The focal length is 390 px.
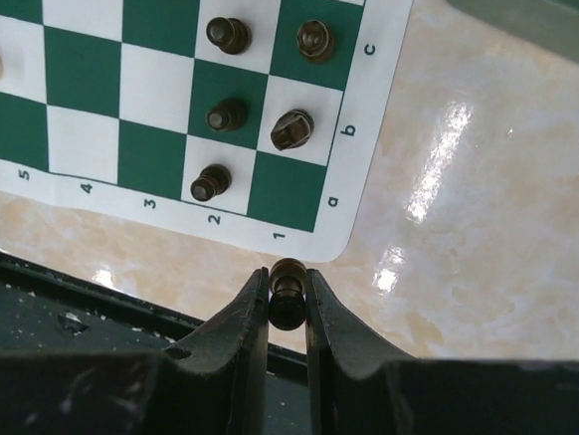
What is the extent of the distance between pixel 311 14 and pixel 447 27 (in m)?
0.061

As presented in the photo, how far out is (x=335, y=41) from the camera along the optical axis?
0.177 m

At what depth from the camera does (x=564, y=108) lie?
17.6 centimetres

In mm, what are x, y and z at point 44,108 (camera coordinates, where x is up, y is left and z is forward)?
(57, 128, 206)

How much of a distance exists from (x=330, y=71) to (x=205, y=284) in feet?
0.453

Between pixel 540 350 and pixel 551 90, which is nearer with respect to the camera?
pixel 551 90

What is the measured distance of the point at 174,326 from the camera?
0.246 metres

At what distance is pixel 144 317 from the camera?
0.247 metres

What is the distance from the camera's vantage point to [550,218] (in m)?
0.193

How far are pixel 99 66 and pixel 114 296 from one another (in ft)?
0.443

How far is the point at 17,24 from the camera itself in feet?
0.638

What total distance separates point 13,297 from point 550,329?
329 mm

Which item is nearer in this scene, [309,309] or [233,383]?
[233,383]

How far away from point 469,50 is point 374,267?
0.116 meters

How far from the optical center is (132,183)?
8.50 inches

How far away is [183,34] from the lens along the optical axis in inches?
7.33

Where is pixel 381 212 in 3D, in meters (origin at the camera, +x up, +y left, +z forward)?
(0.003, -0.048, 0.204)

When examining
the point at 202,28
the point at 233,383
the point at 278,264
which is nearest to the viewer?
the point at 233,383

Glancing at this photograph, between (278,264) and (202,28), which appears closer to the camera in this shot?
(278,264)

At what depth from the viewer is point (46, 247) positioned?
0.785 ft

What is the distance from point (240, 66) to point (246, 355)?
153 mm

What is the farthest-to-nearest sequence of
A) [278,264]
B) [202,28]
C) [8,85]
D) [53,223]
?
[53,223], [8,85], [202,28], [278,264]

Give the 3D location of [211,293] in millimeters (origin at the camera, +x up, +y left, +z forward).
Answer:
(-45, 47, 235)
